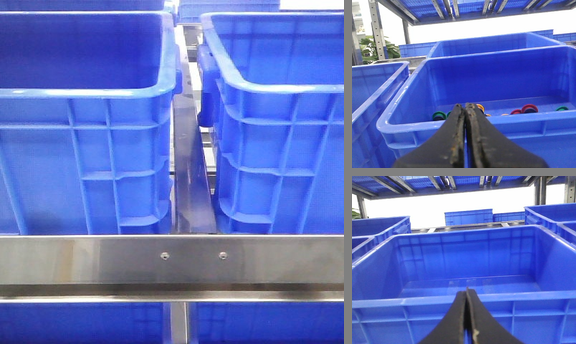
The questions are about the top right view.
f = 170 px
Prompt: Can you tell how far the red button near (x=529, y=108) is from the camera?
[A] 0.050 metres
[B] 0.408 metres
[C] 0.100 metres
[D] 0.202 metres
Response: B

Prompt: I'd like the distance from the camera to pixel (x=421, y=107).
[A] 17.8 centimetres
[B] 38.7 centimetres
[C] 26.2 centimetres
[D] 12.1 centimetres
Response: B

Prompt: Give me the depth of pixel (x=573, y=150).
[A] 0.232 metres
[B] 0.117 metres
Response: A

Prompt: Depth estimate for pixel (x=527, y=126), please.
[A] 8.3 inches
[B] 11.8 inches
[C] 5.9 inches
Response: A

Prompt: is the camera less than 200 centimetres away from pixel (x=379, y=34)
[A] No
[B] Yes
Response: B

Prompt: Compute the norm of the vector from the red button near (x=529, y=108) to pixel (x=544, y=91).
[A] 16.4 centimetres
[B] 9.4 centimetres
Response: A

